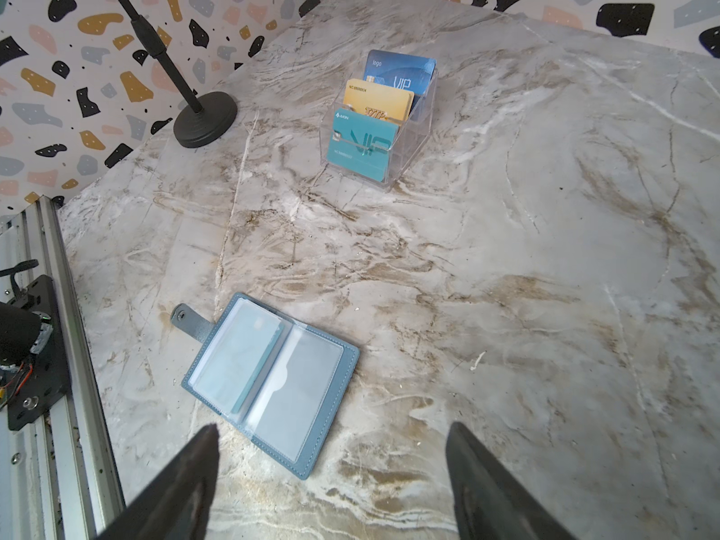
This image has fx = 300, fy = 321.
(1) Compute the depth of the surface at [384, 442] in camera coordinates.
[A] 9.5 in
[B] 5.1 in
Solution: A
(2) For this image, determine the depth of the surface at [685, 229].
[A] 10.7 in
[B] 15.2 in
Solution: A
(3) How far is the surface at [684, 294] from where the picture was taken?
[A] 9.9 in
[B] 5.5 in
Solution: A
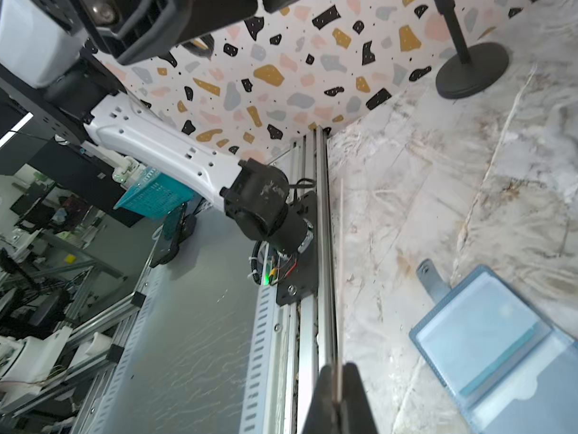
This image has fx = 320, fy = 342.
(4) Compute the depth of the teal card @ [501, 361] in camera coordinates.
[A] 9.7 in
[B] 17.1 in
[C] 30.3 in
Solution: A
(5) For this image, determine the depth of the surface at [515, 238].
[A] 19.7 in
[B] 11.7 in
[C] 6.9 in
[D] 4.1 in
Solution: B
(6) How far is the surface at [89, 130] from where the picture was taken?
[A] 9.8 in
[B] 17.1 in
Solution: B
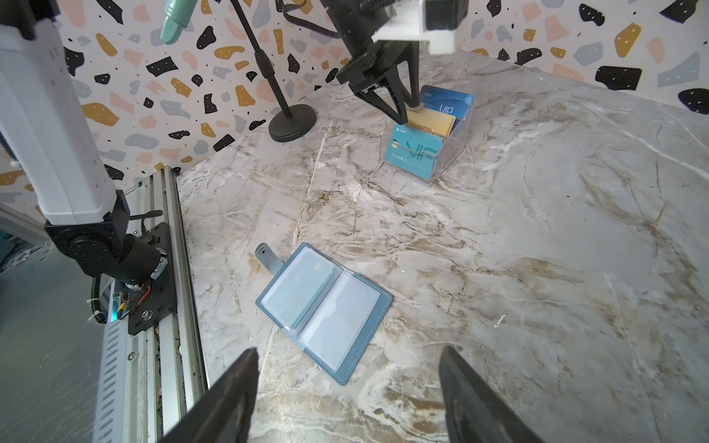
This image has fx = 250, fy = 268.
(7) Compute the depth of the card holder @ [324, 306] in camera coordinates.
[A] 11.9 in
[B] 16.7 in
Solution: A
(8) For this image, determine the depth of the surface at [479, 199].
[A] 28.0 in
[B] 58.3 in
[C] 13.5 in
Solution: C
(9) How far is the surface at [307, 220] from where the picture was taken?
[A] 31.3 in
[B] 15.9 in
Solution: B
